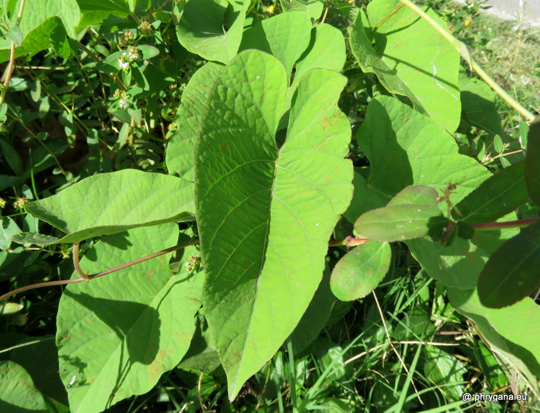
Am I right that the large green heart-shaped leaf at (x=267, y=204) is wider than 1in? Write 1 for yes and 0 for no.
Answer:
1
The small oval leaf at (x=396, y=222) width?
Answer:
0.4in
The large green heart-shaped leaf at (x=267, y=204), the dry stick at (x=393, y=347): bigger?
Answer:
the large green heart-shaped leaf
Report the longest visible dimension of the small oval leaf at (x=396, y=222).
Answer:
1.1in
